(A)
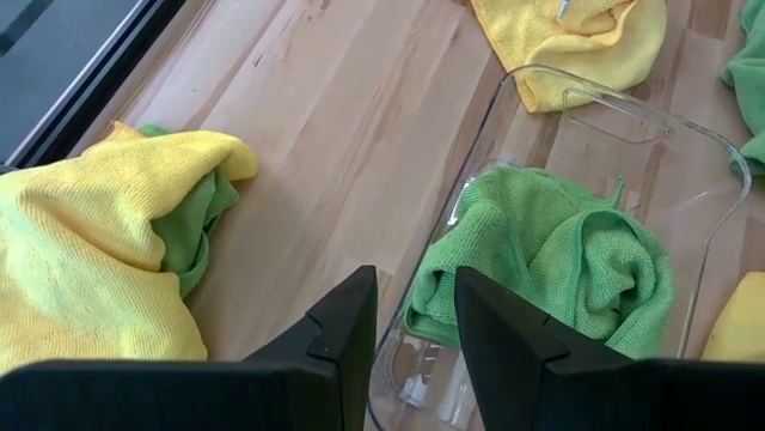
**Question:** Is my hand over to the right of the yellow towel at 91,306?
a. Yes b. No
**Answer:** a

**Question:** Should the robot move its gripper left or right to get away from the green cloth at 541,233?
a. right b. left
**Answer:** b

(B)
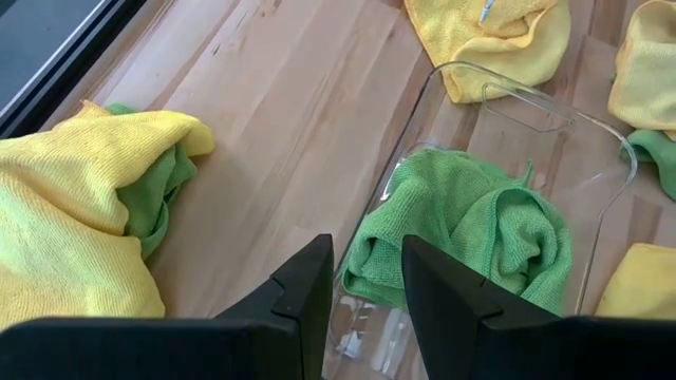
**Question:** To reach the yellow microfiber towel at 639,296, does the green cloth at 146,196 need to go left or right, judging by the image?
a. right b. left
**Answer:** a

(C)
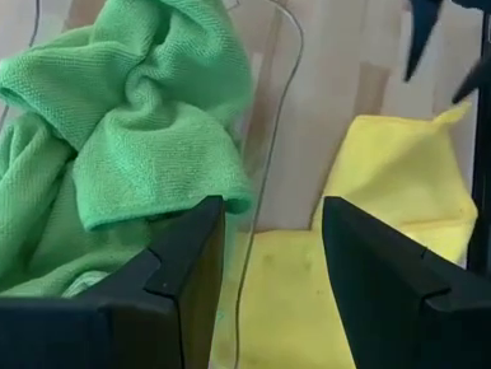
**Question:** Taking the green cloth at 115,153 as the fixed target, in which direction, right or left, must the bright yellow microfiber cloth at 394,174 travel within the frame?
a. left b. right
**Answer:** a

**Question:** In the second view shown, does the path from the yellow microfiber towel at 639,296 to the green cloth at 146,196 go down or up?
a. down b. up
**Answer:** b

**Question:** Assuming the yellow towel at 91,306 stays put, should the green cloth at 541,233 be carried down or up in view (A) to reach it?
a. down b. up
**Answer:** a

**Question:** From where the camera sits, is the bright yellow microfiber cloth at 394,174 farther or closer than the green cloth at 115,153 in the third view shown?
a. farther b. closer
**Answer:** a

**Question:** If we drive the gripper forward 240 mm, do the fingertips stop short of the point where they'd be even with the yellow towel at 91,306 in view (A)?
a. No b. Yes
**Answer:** a

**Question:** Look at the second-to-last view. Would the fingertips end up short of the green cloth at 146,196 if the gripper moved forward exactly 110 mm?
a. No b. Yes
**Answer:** b

